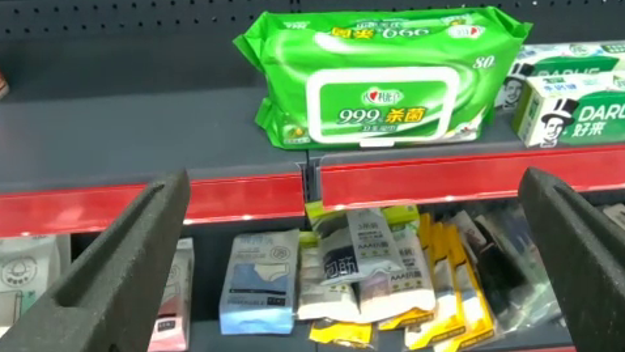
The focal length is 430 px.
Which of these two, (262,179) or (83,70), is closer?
(262,179)

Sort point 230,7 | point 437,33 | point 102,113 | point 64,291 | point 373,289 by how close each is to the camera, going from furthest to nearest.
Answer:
point 373,289
point 230,7
point 102,113
point 437,33
point 64,291

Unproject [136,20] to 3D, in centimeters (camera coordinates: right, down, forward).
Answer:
(-22.7, -20.0, 56.3)

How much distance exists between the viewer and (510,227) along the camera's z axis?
82.3cm

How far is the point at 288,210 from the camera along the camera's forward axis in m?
0.38

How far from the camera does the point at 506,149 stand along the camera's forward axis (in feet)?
1.25

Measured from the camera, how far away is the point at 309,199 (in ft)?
1.27

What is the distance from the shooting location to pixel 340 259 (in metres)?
0.71

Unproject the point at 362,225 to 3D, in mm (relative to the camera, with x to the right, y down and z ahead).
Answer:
(88, 88, 751)

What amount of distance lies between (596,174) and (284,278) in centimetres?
49.0

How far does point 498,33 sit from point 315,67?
0.459 feet

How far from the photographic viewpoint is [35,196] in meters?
0.35

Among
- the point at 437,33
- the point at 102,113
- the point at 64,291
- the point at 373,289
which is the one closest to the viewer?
the point at 64,291

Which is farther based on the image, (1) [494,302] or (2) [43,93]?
(1) [494,302]

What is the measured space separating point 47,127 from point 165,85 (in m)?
0.12

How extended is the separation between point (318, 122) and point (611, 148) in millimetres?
260

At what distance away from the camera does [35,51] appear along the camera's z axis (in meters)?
0.54

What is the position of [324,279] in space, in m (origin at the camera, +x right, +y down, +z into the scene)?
(0.020, 0.171, 0.703)

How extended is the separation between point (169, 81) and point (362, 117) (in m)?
0.25

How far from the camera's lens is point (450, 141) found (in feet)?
1.24

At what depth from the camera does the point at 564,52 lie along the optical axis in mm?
391

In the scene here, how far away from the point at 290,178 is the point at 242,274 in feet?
1.32
